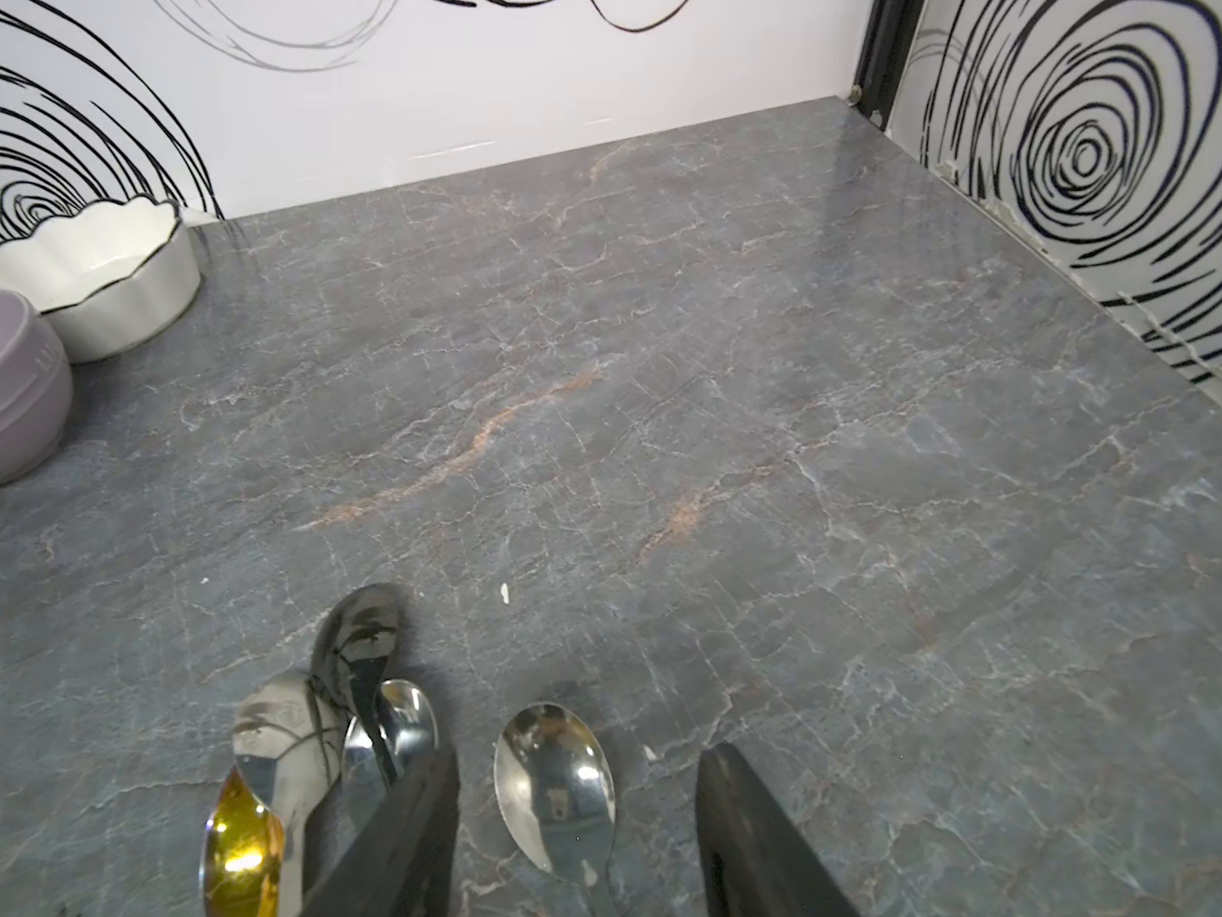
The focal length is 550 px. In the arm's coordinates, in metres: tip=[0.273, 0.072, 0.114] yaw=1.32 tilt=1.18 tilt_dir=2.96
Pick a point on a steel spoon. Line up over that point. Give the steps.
Steel spoon: at (554, 785)
Going straight down, the gripper lands at: (627, 863)
Offset right in the image ≈ -0.022 m
Offset up in the image ≈ 0.018 m
Image right, in the arm's axes = (cos(yaw), sin(yaw)) = (cos(1.32), sin(1.32)) = (0.248, 0.969)
Image up, in the arm's axes = (-sin(yaw), cos(yaw)) = (-0.969, 0.248)
Move = offset right * image right + offset up * image up = -0.022 * (0.248, 0.969) + 0.018 * (-0.969, 0.248) = (-0.023, -0.017) m
Goal = tip + move = (0.273, 0.072) + (-0.023, -0.017) = (0.250, 0.055) m
Distance to move = sqrt((-0.023)^2 + (-0.017)^2) = 0.029 m
Already lined up (within 0.02 m)? 0.029 >= 0.02, so no
